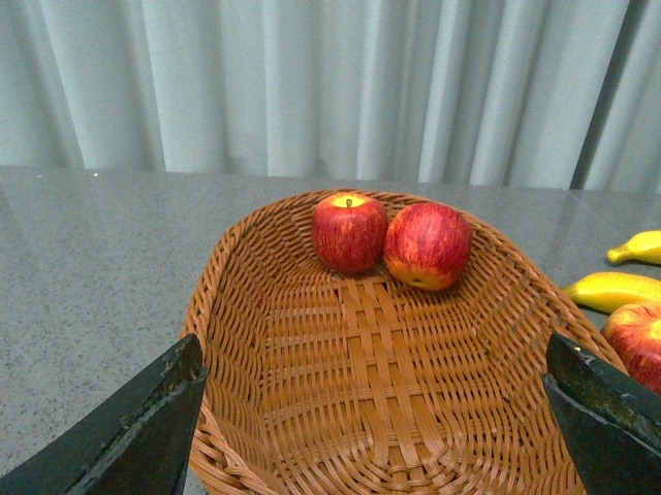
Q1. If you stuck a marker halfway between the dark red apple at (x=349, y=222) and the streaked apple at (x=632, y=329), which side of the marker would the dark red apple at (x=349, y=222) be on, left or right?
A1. Left

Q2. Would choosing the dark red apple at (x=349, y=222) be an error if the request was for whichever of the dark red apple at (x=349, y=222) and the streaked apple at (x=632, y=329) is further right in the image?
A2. Yes

